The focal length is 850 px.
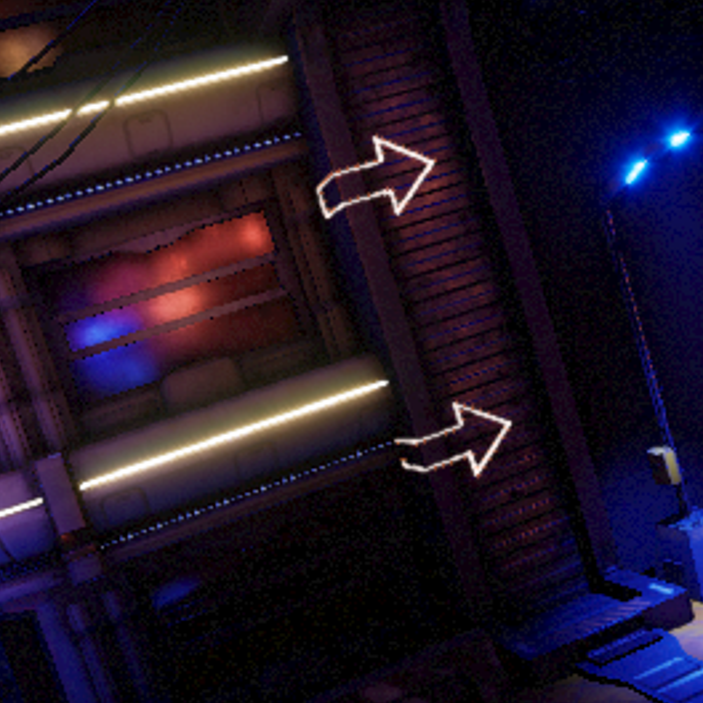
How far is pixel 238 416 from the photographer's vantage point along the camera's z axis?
11.7m

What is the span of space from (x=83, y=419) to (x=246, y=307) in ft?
9.71

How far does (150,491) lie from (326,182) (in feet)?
16.1

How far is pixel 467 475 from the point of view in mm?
12409

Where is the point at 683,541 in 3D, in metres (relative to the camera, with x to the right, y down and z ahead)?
(4.66, 2.75, 12.17)

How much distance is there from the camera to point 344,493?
1299 cm

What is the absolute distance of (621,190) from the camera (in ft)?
38.0

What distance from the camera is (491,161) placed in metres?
12.6

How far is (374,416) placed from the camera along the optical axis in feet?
40.3

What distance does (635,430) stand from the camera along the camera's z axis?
1349cm

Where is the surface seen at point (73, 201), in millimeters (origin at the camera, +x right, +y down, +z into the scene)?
(-3783, -1983, 11529)

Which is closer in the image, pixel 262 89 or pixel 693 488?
pixel 262 89

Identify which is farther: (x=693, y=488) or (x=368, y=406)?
(x=693, y=488)

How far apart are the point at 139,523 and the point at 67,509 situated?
1154mm

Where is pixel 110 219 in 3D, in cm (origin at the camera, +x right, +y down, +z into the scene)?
(-353, -186, 1240)

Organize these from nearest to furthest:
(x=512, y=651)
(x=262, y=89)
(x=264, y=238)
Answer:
(x=512, y=651) < (x=262, y=89) < (x=264, y=238)

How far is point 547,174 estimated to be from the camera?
13.3 metres

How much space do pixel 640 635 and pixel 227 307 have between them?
24.2 ft

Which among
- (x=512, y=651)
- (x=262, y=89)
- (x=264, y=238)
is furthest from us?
(x=264, y=238)

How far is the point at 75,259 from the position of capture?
12246mm

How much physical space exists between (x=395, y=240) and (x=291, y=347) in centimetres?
223

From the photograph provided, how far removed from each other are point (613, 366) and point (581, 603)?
3644mm

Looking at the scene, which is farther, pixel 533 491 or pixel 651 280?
pixel 651 280
